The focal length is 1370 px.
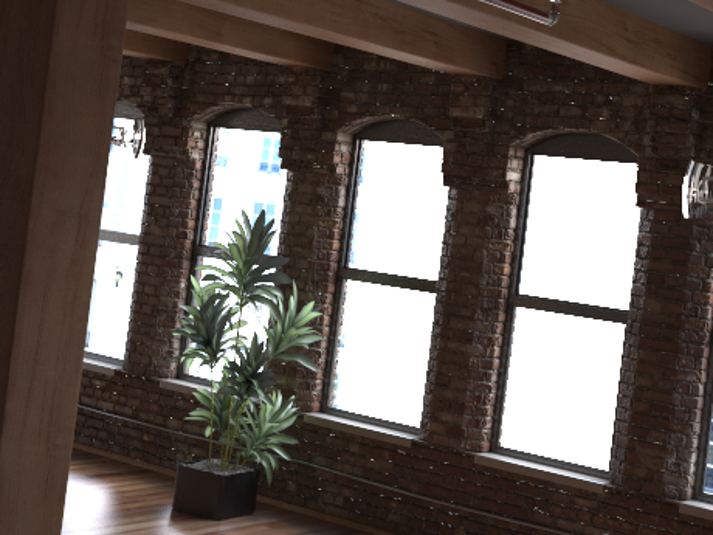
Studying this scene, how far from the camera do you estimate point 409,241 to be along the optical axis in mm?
9608

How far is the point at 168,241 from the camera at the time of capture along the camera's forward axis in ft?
35.6

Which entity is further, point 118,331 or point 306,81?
point 118,331

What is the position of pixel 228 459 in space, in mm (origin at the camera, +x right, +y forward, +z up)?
(-866, 9654, -1312)

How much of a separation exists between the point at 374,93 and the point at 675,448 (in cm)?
323

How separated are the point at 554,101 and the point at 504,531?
2752 mm

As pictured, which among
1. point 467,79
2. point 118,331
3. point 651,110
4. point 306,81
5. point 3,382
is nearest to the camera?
point 3,382

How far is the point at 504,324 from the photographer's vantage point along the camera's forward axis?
9.05 m

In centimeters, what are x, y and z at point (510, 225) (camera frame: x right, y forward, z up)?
(101, 896, 27)

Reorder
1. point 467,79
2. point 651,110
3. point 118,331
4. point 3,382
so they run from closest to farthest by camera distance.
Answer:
point 3,382 < point 651,110 < point 467,79 < point 118,331

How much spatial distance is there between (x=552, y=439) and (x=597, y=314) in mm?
870

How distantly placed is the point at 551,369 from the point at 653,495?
1.09 meters

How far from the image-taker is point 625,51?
281 inches

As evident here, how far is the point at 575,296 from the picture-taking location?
8.77m

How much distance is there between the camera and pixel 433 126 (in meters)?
9.23

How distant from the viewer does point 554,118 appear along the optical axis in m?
8.64

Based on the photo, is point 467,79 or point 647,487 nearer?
point 647,487

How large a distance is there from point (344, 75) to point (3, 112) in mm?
5477

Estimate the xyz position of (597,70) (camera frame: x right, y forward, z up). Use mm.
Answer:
(1509, 8467, 1233)

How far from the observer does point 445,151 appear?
9.16 meters

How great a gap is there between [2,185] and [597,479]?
16.7ft

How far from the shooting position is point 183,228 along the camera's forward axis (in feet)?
35.5

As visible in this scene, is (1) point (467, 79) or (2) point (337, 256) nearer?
(1) point (467, 79)
